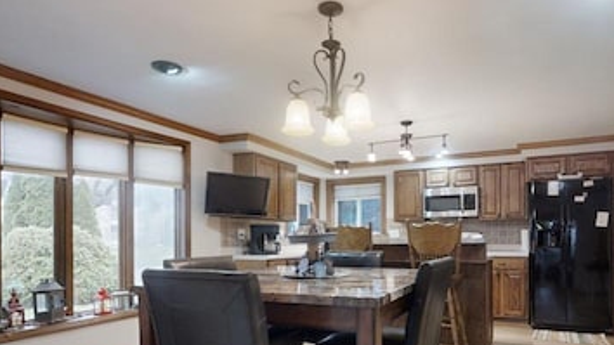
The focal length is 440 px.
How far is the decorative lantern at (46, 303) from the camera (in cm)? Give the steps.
Edge pixels: (48, 278), (48, 323)
True size ≈ 33.6 cm
Apparent size = 323 - 278 = 45 px
Depth = focal length × true size / apparent size = 440 × 33.6 / 45 = 328.5 cm
